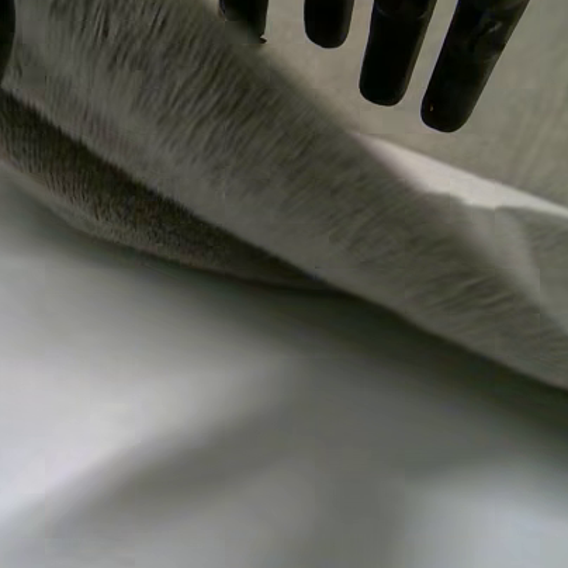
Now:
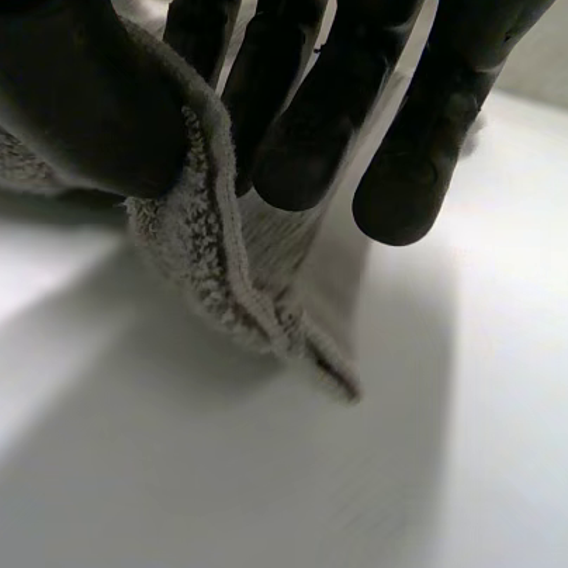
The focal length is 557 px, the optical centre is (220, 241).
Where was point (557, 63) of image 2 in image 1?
out of view
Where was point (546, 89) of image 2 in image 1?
out of view
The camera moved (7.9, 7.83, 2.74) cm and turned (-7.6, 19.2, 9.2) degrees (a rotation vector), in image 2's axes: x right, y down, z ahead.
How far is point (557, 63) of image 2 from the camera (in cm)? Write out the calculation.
Same point in image 1: out of view, so can't triangulate
Estimated depth ≈ 52.9 cm
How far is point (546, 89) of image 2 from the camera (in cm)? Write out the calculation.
Same point in image 1: out of view, so can't triangulate
Estimated depth ≈ 54.0 cm
